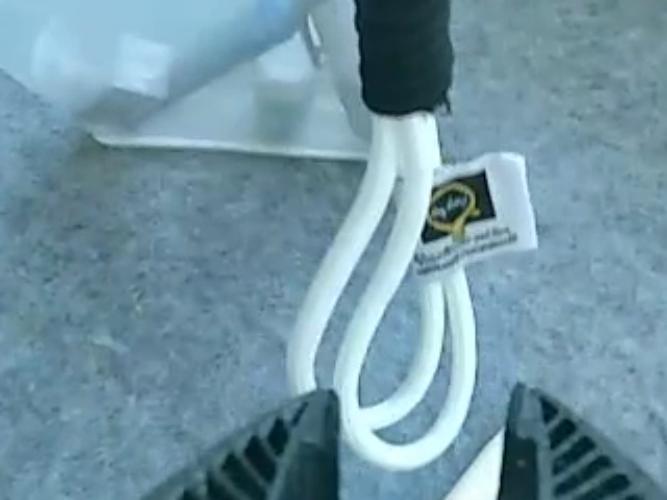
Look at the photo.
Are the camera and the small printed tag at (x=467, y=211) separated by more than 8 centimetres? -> Yes
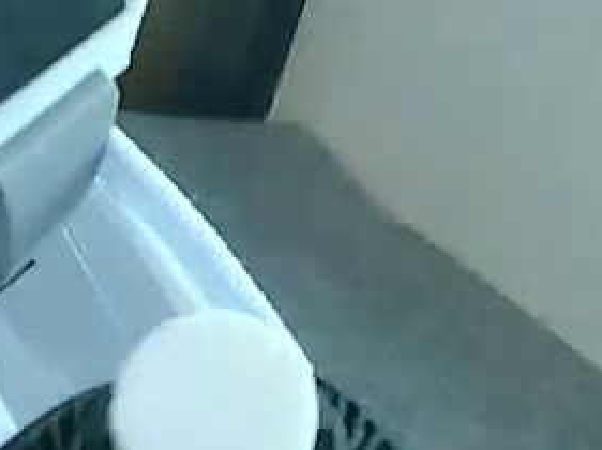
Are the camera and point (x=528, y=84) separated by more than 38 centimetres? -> Yes
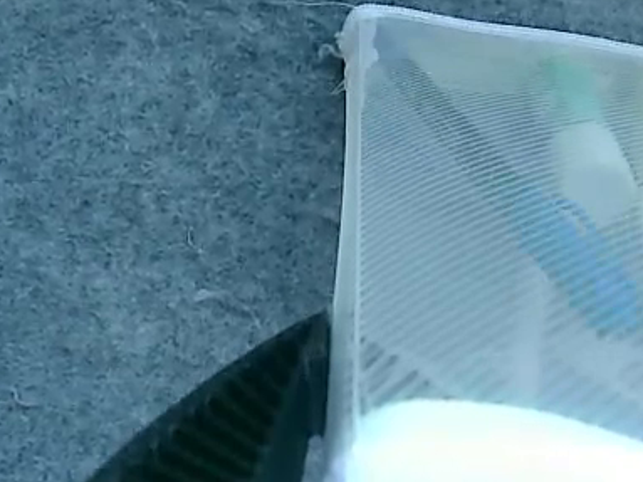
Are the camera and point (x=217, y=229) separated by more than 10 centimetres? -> Yes
